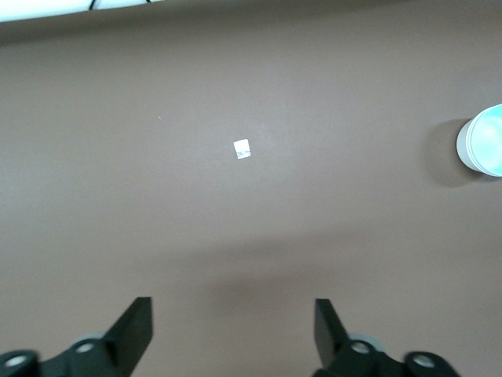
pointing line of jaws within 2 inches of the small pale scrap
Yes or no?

No

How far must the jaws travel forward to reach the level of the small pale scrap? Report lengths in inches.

15.6 inches or so.

